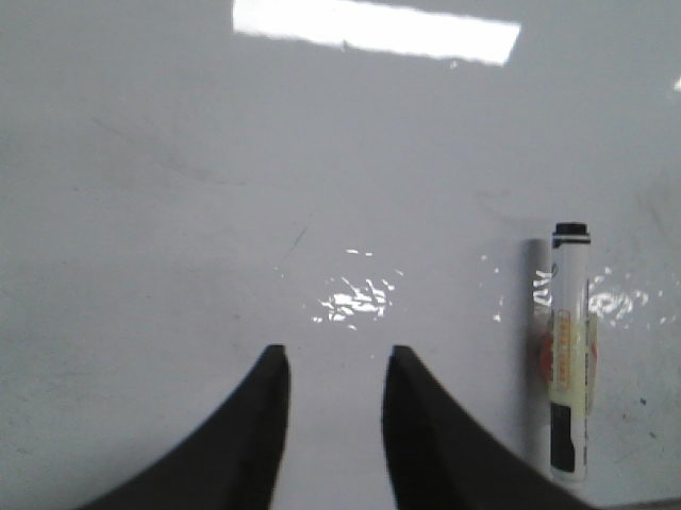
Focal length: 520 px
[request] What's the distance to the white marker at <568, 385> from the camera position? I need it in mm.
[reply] 237
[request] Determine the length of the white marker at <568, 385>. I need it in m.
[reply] 0.115
